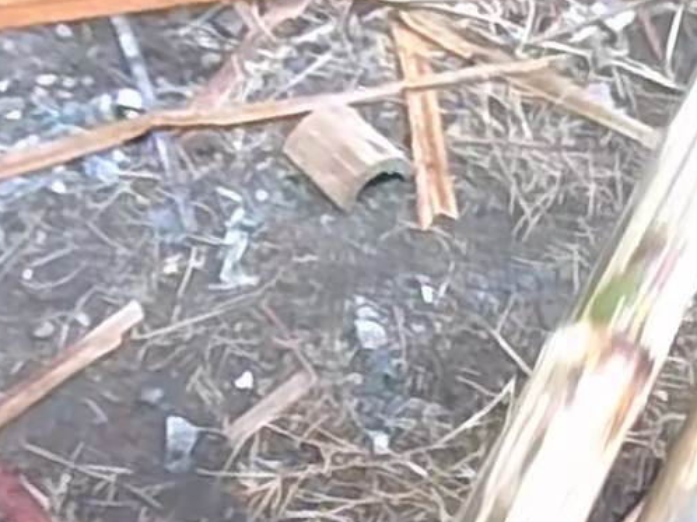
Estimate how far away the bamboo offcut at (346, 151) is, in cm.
111.6
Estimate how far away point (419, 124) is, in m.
1.158
